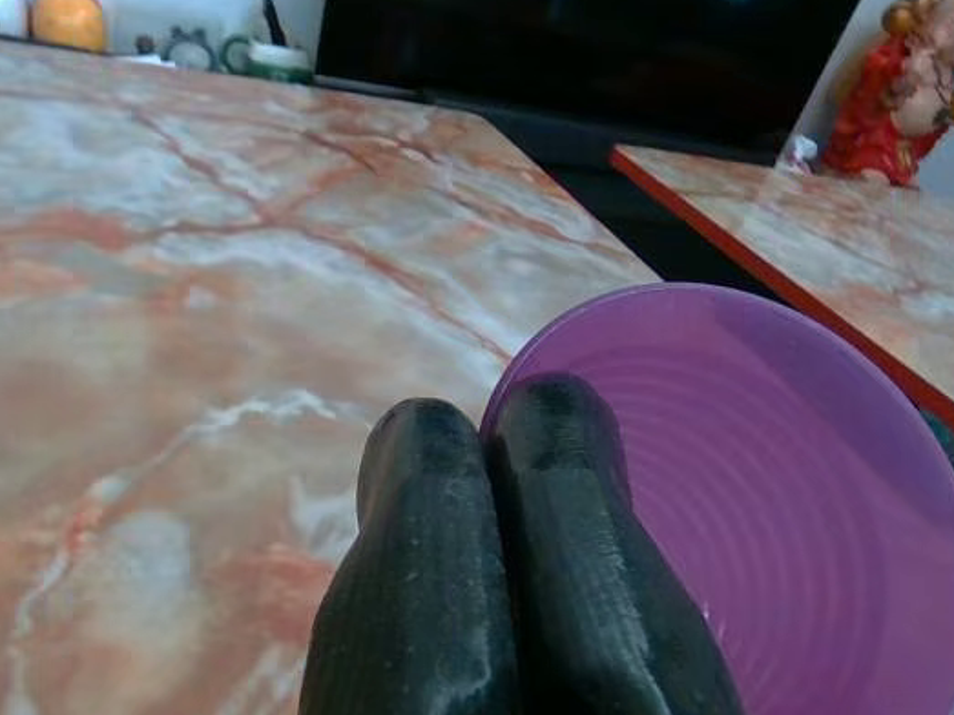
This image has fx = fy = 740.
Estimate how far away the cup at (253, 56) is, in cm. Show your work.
True span ≈ 14.6 cm
Endpoints: (221, 50), (310, 68)
Span in the image = √((310 − 221)² + (68 − 50)²) = 91 px
Depth = focal length × true span ÷ span in the image = 740 × 14.6 ÷ 91 = 118.7 cm
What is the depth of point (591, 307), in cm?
12.0
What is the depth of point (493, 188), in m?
0.645
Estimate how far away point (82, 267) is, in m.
0.389
